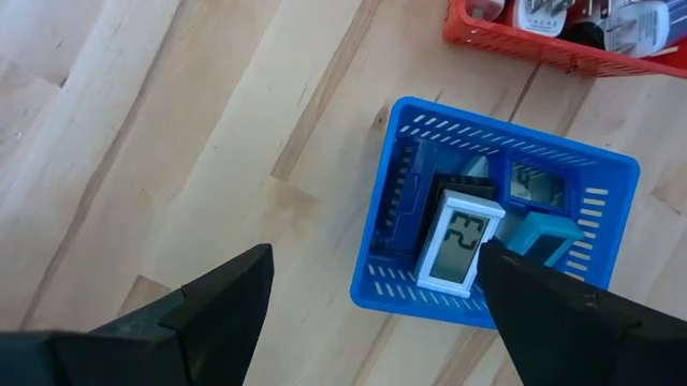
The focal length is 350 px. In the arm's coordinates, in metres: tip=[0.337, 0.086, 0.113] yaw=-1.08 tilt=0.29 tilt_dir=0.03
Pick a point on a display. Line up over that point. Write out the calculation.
Display: at (462, 241)
Spot straight below the gripper: (337, 208)
Gap right in the image ≈ 0.072 m
Gap up in the image ≈ -0.017 m
Image right, in the arm's axes = (cos(yaw), sin(yaw)) = (cos(-1.08), sin(-1.08)) = (0.471, -0.882)
Image up, in the arm's axes = (-sin(yaw), cos(yaw)) = (0.882, 0.471)
Move = gap right * image right + gap up * image up = 0.072 * (0.471, -0.882) + (-0.017) * (0.882, 0.471) = (0.019, -0.072) m
New position = tip + move = (0.337, 0.086) + (0.019, -0.072) = (0.356, 0.014) m
Length of the move = sqrt(0.019^2 + (-0.072)^2) = 0.074 m
Lined up already (within 0.02 m)? 0.074 >= 0.02, so no
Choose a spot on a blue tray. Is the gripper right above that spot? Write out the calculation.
Blue tray: at (418, 293)
Spot straight below the gripper: (337, 208)
Gap right in the image ≈ 0.046 m
Gap up in the image ≈ -0.048 m
Image right, in the arm's axes = (cos(yaw), sin(yaw)) = (cos(-1.08), sin(-1.08)) = (0.471, -0.882)
Image up, in the arm's axes = (-sin(yaw), cos(yaw)) = (0.882, 0.471)
Move = gap right * image right + gap up * image up = 0.046 * (0.471, -0.882) + (-0.048) * (0.882, 0.471) = (-0.021, -0.063) m
New position = tip + move = (0.337, 0.086) + (-0.021, -0.063) = (0.316, 0.023) m
Length of the move = sqrt((-0.021)^2 + (-0.063)^2) = 0.066 m
Lined up (within 0.02 m)? 0.066 >= 0.02, so no
